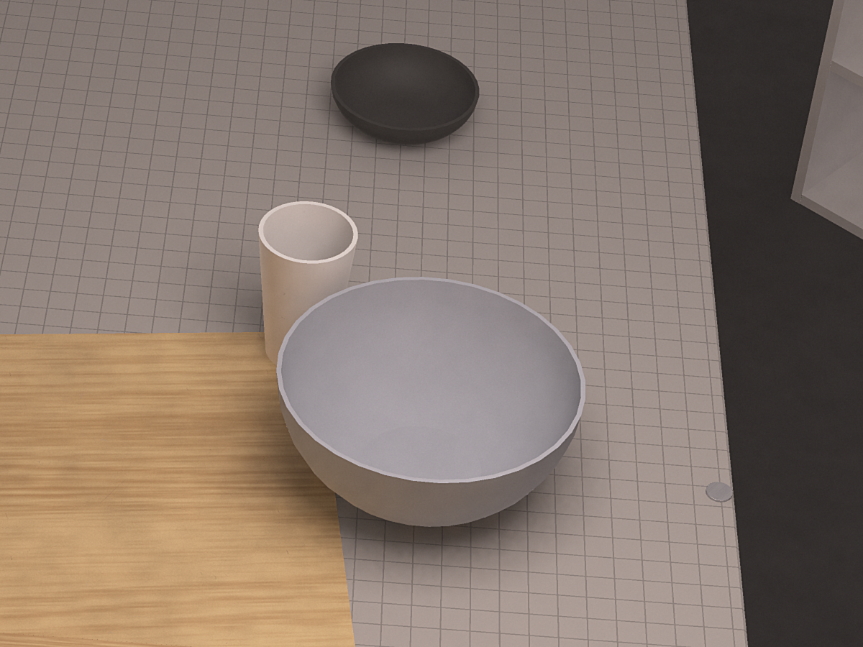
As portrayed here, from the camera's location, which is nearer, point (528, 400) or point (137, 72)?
point (528, 400)

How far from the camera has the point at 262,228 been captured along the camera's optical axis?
188.7 centimetres

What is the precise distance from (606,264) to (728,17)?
5.490 feet

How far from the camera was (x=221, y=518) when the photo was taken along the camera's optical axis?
1.823 meters

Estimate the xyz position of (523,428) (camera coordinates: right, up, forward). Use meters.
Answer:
(0.062, -0.070, 1.881)

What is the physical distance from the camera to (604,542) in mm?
1838

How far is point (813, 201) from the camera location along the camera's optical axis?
3.364 m

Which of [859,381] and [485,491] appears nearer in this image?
[485,491]

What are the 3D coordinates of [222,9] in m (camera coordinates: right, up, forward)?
(-0.168, 0.252, 2.265)

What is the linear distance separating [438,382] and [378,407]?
0.045m

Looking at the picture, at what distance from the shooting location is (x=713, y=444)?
6.300 feet

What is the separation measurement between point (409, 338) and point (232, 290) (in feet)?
0.520

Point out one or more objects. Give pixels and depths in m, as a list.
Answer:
- coin (719,492): 1.882 m

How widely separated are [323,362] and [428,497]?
167mm

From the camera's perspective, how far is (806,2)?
3.717 metres

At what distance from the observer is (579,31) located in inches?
90.00

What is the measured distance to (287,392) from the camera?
6.016 ft
